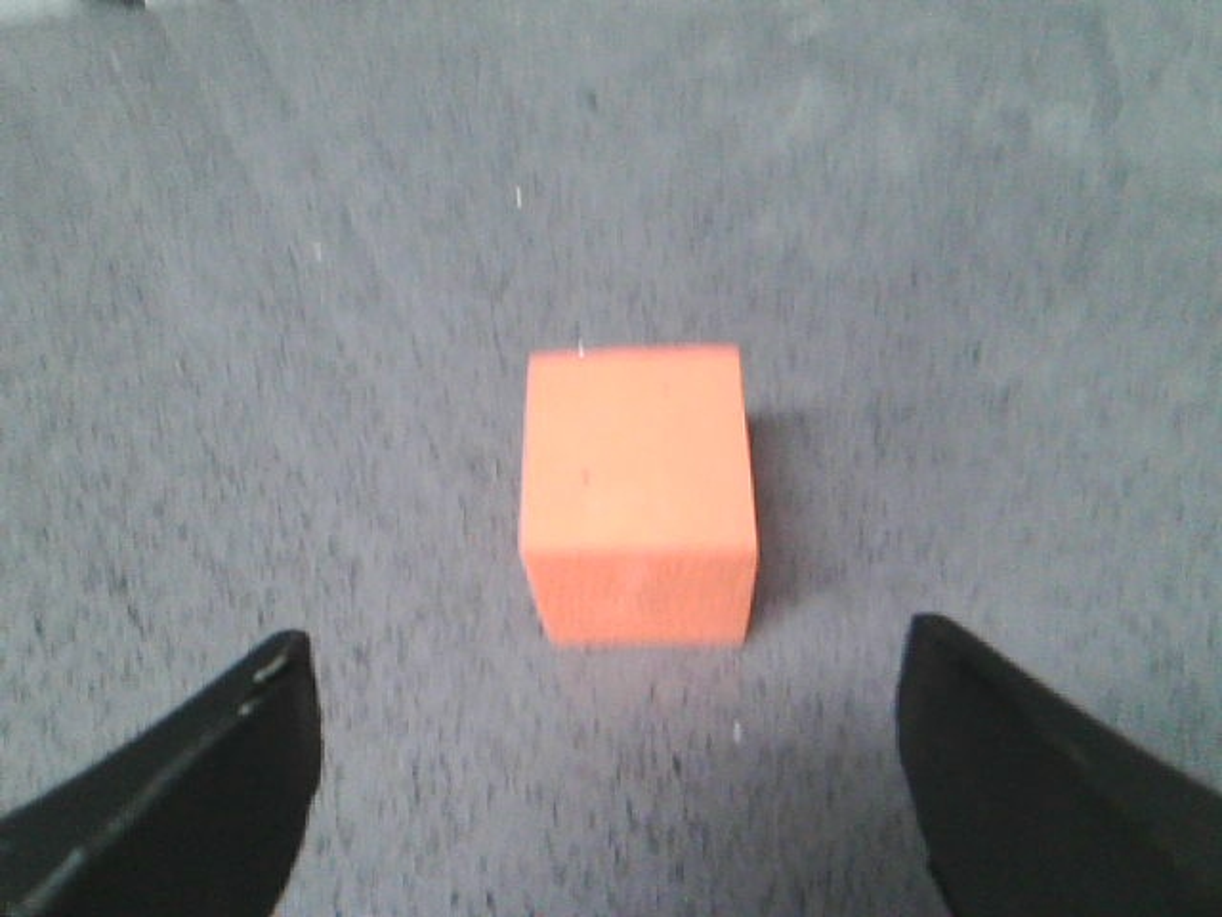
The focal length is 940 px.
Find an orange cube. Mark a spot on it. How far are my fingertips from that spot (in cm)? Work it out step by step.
Where the fingertips would meet: pixel (628, 694), depth ≈ 11.7 cm
Orange cube: pixel (638, 543), depth ≈ 23.4 cm
Forward = object depth - fingertip depth = 23.4 - 11.7 = 11.7 cm
Right of the fingertips ≈ 0.5 cm
Down from the fingertips ≈ -0.5 cm
Straight-line distance = √(forward² + right² + down²) = √(11.7² + 0.5² + (-0.5)²) = 11.7 cm
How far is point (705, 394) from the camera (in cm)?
25.8
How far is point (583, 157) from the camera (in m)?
0.410
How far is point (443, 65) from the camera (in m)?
0.453
